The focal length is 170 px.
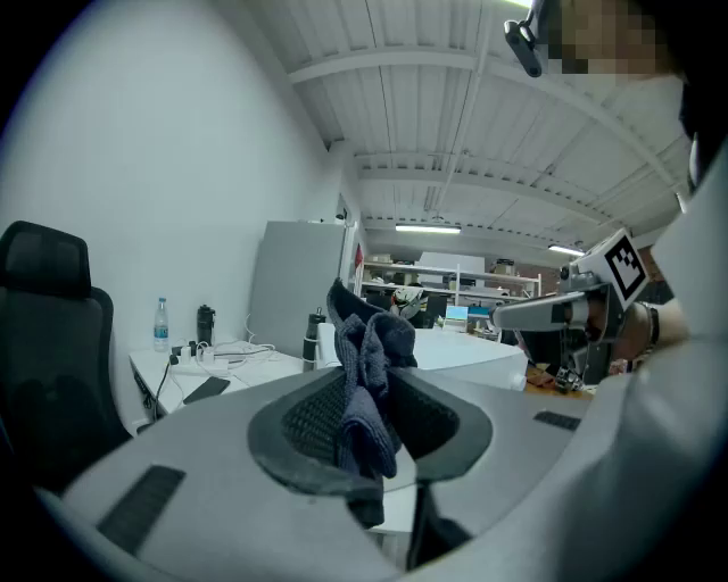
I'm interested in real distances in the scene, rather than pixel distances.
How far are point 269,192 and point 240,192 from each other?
249 millimetres

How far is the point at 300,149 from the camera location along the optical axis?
122.4cm

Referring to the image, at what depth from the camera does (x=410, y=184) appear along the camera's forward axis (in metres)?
2.419

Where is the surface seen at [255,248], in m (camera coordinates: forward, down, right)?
(0.986, -0.235, -0.699)

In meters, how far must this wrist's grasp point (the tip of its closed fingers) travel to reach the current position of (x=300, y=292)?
0.866

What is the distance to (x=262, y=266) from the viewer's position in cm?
92.1

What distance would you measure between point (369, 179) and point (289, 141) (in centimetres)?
132.2

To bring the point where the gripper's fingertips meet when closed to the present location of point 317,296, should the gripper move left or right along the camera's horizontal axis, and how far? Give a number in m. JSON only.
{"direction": "left", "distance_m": 0.256}

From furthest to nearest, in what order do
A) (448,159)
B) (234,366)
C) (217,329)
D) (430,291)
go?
(430,291)
(448,159)
(217,329)
(234,366)

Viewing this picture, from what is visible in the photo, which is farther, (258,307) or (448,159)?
(448,159)

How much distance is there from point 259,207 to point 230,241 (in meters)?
0.316

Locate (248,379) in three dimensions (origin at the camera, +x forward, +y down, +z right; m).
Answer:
(0.507, 0.339, -0.417)

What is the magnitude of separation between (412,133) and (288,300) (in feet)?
6.839

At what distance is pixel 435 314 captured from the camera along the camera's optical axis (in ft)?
9.392

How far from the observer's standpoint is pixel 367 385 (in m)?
0.090

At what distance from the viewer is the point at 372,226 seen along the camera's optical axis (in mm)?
3767

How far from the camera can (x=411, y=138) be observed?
5.153 feet

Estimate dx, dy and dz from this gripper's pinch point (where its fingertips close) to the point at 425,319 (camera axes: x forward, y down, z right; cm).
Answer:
(147.0, 28.1, 57.7)

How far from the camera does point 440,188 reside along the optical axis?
7.697 ft

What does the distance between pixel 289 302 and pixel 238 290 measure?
34.1 centimetres

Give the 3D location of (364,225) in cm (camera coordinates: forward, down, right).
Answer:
(378.8, -134.8, -0.3)

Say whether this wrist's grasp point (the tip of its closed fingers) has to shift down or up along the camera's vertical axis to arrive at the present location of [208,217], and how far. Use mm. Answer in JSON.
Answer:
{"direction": "up", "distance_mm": 386}

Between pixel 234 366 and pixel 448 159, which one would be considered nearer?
pixel 234 366

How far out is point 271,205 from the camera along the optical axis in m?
1.060

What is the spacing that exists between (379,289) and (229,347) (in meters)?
3.405

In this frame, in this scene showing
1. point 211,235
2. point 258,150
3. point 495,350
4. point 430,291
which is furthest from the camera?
point 430,291

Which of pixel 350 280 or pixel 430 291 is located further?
pixel 430 291
